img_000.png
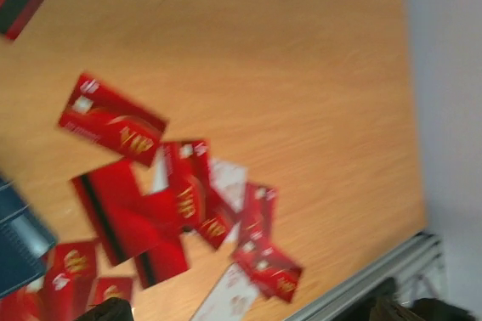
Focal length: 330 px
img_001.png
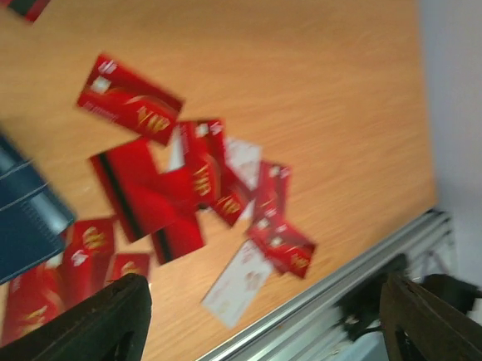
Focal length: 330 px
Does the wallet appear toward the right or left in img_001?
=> left
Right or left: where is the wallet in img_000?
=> left
